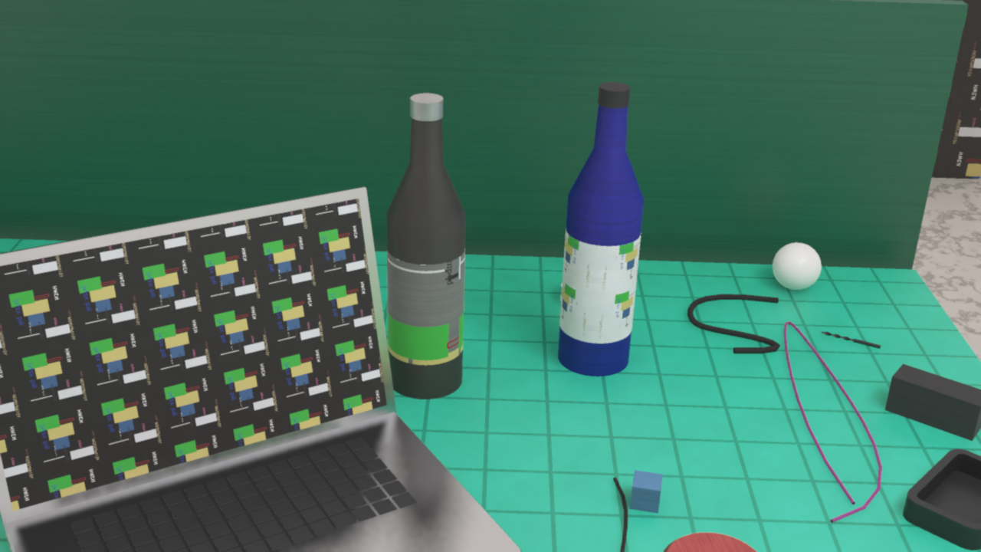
Compute the depth of the tray near (949, 500) in camera coordinates. In centimetres, please.
Answer:
103.3 cm, roughly.
the depth at the bottle near (602, 248) (centimetres)?
Answer:
The camera is 114.6 cm from the bottle near (602, 248).
Where along the depth axis is the spot at pixel (608, 484), counting from the camera (centimetres)?
Answer:
Looks like 104.5 cm.
Compare the spot at pixel (575, 346) with the spot at pixel (409, 473): which one is closer to the camera?
Answer:
The spot at pixel (409, 473) sits closer.
